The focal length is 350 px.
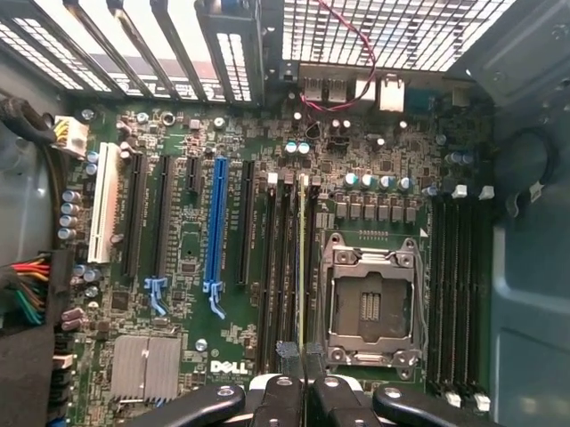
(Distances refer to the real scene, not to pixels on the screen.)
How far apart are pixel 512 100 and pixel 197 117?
0.214 metres

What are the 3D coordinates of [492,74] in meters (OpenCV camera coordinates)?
(0.126, -0.087, 0.210)

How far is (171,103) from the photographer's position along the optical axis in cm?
26.8

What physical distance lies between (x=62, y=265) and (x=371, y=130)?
0.802 feet

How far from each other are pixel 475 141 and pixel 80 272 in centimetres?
31.1

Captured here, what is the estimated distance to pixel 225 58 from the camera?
0.197 meters

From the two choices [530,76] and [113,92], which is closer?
[530,76]

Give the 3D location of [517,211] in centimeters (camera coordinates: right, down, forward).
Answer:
(16.2, -0.4, 24.1)

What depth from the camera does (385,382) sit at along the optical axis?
0.833 ft

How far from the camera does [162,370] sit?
0.245m

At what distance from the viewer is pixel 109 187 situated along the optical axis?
0.818ft

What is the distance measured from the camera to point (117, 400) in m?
0.247

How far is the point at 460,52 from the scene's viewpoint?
0.696 feet

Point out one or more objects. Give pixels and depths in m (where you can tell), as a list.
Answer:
- empty socket (370, 307): 0.256 m
- ram (303, 258)

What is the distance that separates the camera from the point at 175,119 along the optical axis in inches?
10.50

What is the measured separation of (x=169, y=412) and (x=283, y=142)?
0.710ft

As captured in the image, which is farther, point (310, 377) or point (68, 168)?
point (68, 168)

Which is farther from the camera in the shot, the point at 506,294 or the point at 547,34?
the point at 506,294
